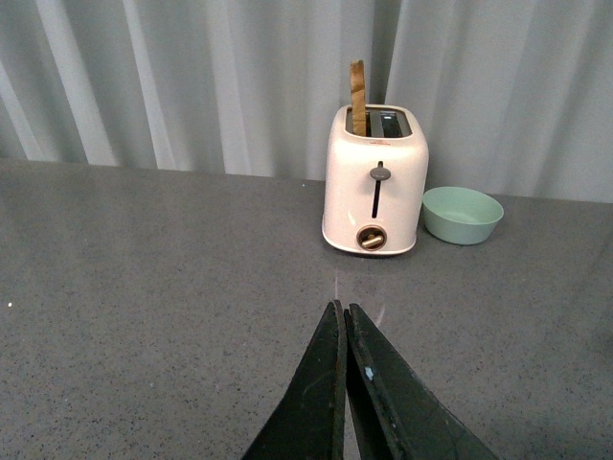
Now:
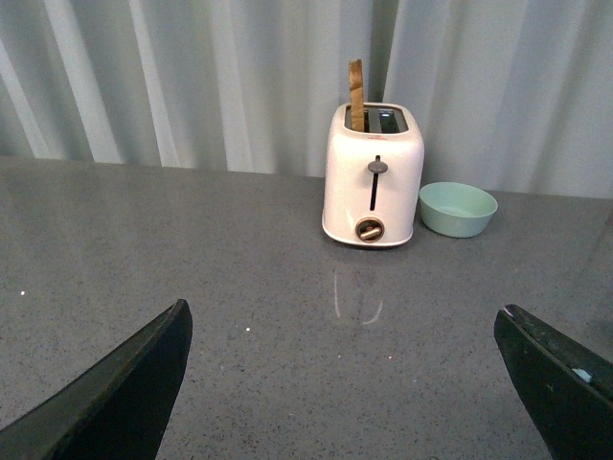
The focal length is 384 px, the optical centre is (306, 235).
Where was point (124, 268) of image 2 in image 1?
[116, 278]
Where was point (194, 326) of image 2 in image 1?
[189, 340]
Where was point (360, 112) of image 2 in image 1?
[362, 115]
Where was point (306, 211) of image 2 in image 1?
[305, 216]
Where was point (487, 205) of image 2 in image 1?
[492, 211]
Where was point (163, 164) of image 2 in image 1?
[159, 166]
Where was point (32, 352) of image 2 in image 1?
[17, 369]
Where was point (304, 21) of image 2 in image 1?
[303, 20]
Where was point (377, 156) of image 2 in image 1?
[380, 162]
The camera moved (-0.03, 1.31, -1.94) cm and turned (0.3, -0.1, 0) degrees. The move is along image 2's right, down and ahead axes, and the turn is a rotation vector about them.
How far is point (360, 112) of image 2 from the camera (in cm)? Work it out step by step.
In image 1: (362, 115)
Lens distortion: small
Corrected for the turn = (362, 115) rotated by (-0.3, 0.1, 0) degrees = (363, 117)
Disparity in y = 117 - 112 = 5 px, too small to triangulate
Estimated depth ≈ 54.1 cm
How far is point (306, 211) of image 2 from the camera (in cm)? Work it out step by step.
In image 1: (305, 216)
Lens distortion: small
Corrected for the turn = (305, 216) rotated by (-0.3, 0.1, 0) degrees = (306, 218)
Disparity in y = 218 - 211 = 7 px, too small to triangulate
Estimated depth ≈ 66.1 cm
